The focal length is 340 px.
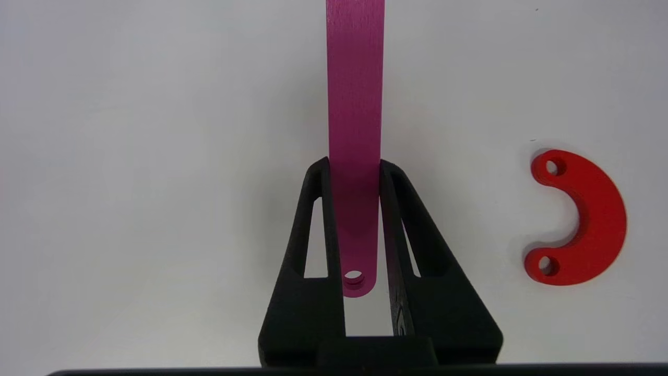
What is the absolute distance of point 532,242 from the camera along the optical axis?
0.573 ft

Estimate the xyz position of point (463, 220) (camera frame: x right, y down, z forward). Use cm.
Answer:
(7.1, 1.9, 17.9)

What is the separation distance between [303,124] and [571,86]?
15.3 cm

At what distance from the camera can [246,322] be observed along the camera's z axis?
0.587ft

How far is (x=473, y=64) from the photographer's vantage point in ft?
0.64

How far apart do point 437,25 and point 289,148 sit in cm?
11.5

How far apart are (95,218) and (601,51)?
1.007 ft

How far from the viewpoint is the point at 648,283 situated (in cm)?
16.7

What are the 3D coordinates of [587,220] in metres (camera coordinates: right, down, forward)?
(0.131, 0.018, 0.169)

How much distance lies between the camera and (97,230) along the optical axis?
0.636ft

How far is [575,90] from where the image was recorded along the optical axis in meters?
0.19

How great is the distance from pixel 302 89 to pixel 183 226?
0.10 meters

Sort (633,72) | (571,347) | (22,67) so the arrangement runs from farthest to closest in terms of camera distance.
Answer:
(22,67), (633,72), (571,347)

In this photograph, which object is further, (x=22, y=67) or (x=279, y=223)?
(x=22, y=67)

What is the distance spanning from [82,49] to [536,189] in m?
0.29

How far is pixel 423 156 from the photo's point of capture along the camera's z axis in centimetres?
18.7

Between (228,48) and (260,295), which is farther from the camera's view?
(228,48)

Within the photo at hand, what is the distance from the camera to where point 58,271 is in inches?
7.53

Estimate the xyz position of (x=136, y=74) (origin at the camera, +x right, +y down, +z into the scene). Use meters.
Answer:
(-0.122, -0.070, 0.210)

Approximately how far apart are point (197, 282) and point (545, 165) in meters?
0.20

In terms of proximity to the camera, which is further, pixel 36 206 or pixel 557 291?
pixel 36 206

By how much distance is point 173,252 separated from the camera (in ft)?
0.62

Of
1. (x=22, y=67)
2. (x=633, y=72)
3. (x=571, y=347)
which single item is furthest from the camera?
(x=22, y=67)
